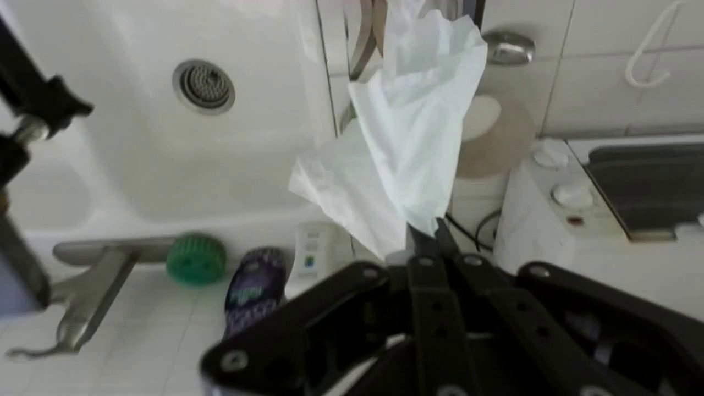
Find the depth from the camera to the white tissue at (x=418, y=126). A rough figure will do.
Approximately 0.16 m

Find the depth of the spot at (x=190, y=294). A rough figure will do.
Approximately 0.75 m

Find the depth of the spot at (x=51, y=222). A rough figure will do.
Approximately 0.72 m

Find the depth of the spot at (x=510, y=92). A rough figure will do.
Approximately 0.51 m

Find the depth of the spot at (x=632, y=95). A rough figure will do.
Approximately 0.51 m

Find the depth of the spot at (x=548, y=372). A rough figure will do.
Approximately 0.08 m

